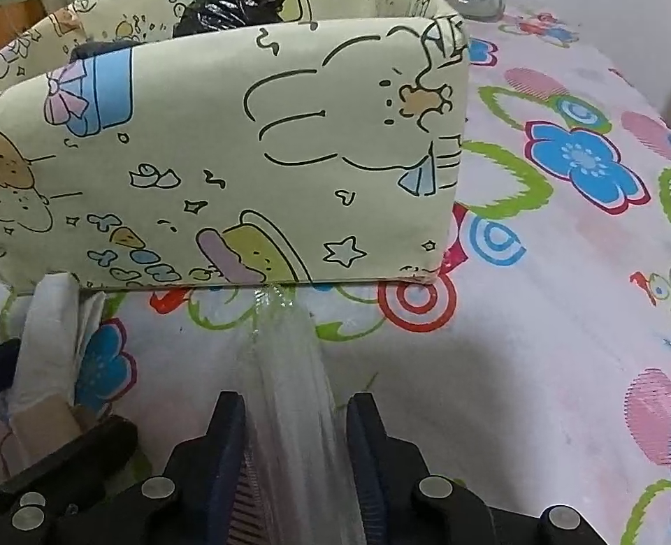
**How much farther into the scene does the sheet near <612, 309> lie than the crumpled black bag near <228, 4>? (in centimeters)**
~3 cm

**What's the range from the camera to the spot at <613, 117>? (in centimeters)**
~25 cm

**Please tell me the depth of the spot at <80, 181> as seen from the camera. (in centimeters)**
~11 cm

